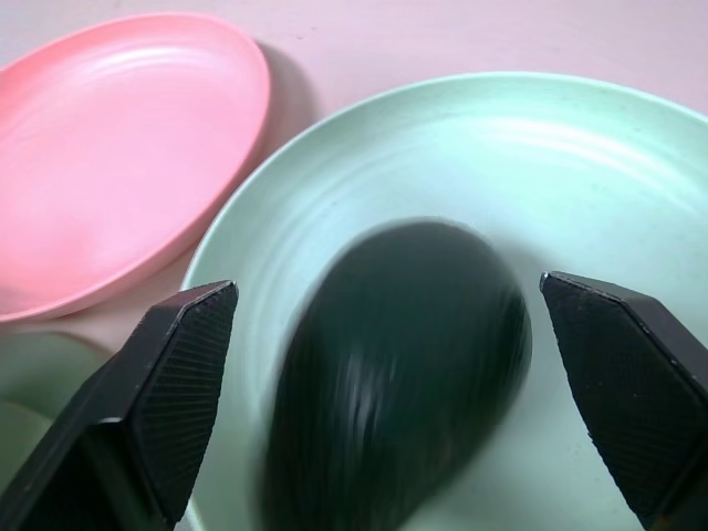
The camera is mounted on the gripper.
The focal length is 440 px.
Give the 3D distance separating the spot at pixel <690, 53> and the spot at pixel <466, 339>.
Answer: 18.1 centimetres
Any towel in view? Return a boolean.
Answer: false
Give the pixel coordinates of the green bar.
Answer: I'd need a view that shows the green bar, and this one doesn't.
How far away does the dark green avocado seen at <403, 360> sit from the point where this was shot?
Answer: 9.2 centimetres
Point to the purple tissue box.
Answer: I don't see any purple tissue box in this image.
